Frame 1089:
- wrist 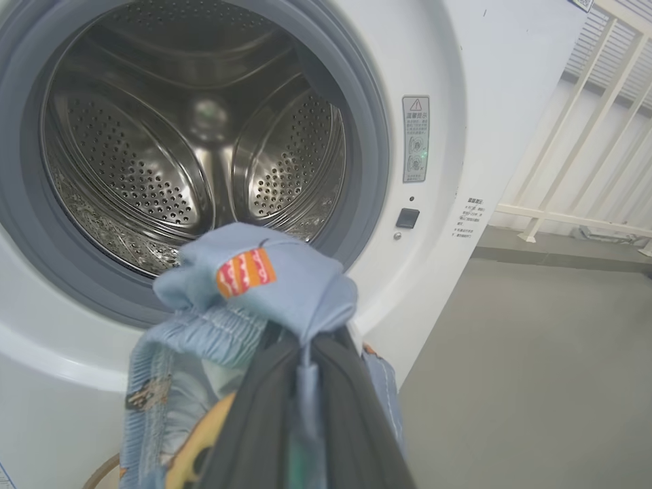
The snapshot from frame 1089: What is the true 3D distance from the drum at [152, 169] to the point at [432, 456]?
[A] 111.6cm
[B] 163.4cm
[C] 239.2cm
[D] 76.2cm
[D] 76.2cm
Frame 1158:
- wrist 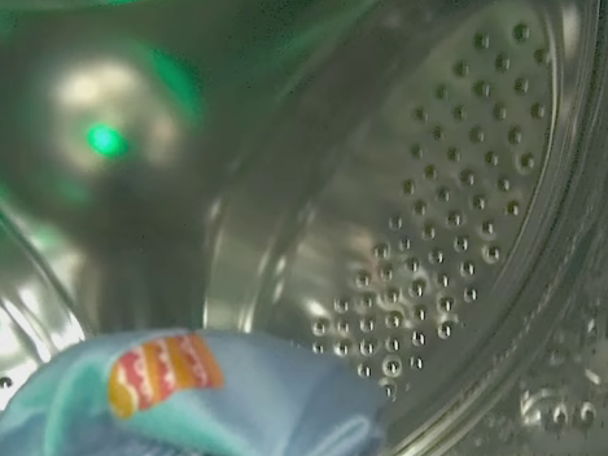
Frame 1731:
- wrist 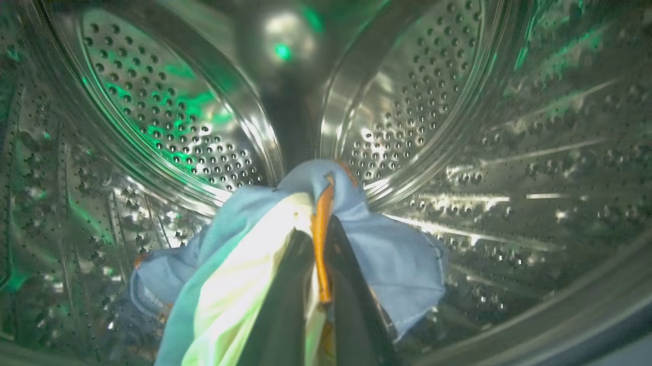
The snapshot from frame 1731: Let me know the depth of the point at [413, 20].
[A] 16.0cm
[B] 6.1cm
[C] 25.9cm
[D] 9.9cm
[C] 25.9cm
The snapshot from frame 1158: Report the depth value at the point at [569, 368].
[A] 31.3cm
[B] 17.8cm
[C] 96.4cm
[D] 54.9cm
[A] 31.3cm
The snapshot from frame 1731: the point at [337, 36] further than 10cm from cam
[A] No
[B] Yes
[B] Yes
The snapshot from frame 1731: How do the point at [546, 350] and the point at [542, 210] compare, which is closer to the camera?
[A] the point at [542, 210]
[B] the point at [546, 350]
[B] the point at [546, 350]
